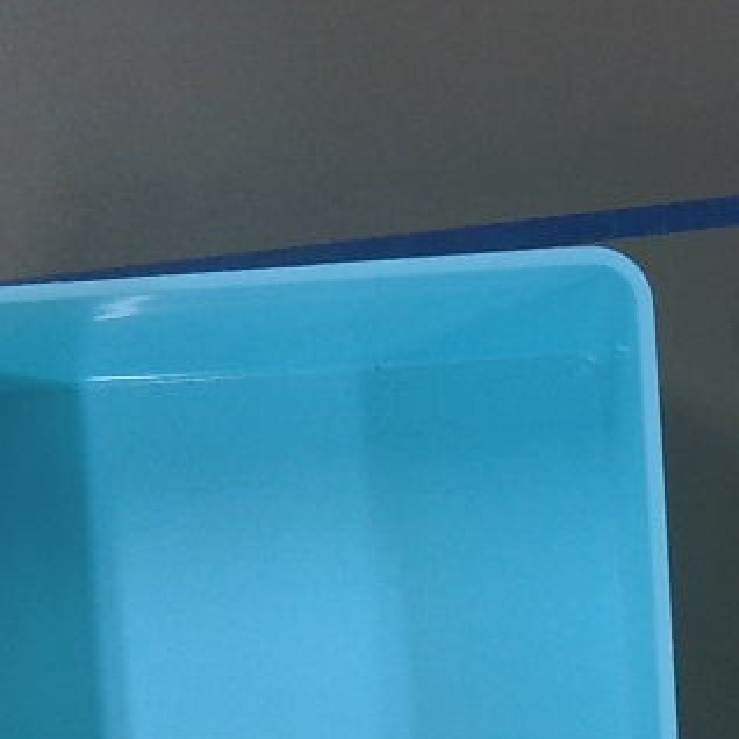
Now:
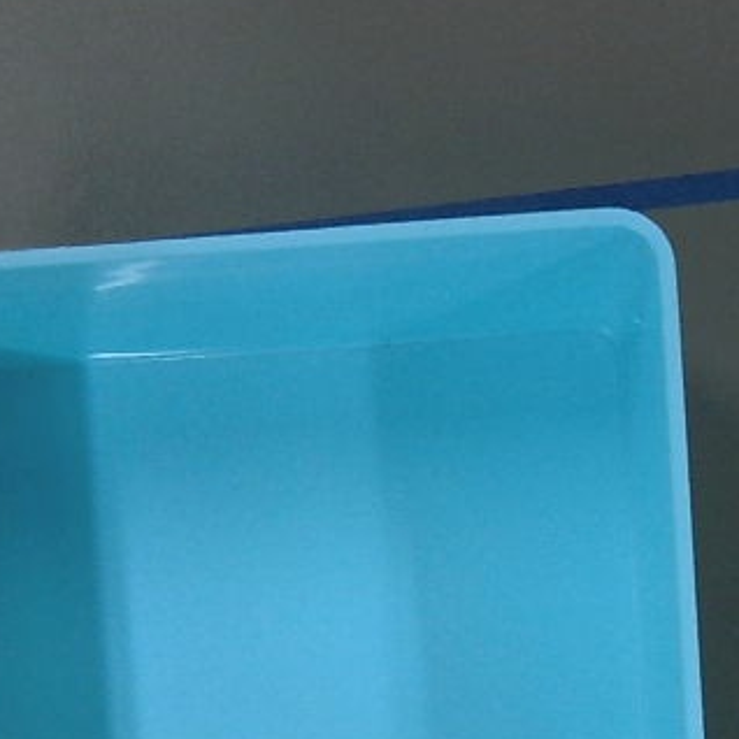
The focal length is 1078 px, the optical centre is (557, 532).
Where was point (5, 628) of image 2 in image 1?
[2, 645]
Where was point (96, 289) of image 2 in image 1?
[92, 320]
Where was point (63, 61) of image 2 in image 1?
[60, 89]
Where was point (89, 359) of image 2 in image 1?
[85, 382]
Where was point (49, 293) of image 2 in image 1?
[46, 324]
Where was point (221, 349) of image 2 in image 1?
[215, 373]
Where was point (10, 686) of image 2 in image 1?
[6, 702]
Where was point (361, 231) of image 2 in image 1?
[349, 267]
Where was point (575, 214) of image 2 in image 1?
[556, 253]
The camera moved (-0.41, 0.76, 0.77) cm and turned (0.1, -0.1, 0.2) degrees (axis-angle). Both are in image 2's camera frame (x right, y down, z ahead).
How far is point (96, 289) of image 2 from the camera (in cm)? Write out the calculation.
In image 1: (92, 320)
Lens distortion: small
Without the rotation = (92, 320) rotated by (-0.1, 0.1, -0.2) degrees = (94, 324)
Shift in y = 324 - 289 = 35 px
Pixels from centre = 324 - 532 = -208 px
Depth = (focal length * move down - pixels from centre * move ahead) / shift = (1078 * 0.76 - (-208) * 0.77) / 35 = (819.28 - (-160.16)) / 35 = 979.44 / 35 = 28.0 cm
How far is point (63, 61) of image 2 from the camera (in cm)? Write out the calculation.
In image 1: (60, 89)
Lens distortion: small
Without the rotation = (60, 89) rotated by (-0.1, 0.1, -0.2) degrees = (61, 93)
Shift in y = 93 - 61 = 32 px
Pixels from centre = 93 - 532 = -439 px
Depth = (focal length * move down - pixels from centre * move ahead) / shift = (1078 * 0.76 - (-439) * 0.77) / 32 = (819.28 - (-338.03)) / 32 = 1157.31 / 32 = 36.2 cm
